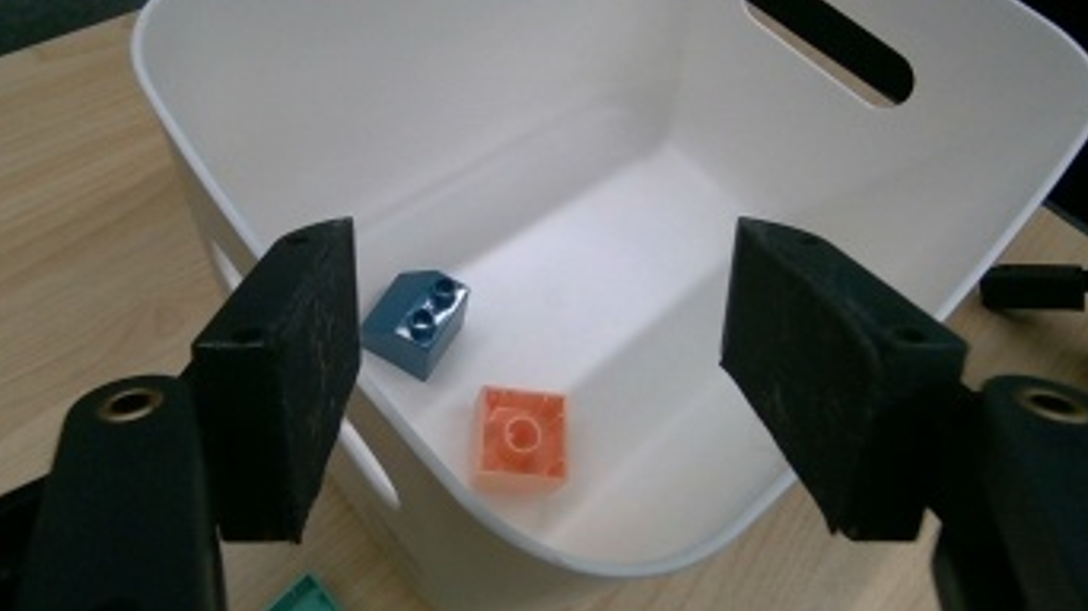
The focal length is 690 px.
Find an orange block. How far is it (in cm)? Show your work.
Pixel: (520, 415)
Edges: (520, 389), (520, 491)
Span in the image = 491 - 389 = 102 px
True span: about 3.6 cm
Distance = focal length * true span / span in the image = 690 * 3.6 / 102 = 24.4 cm
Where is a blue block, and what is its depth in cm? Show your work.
Pixel: (415, 319)
Edges: (389, 359), (445, 274)
Span in the image = sqrt((445 - 389)^2 + (359 - 274)^2) = 102 px
True span: about 3.9 cm
Distance = focal length * true span / span in the image = 690 * 3.9 / 102 = 26.4 cm
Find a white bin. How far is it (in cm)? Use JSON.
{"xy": [478, 68], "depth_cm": 29.3}
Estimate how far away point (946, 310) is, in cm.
15.0
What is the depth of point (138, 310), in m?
0.28
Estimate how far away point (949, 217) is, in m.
0.25
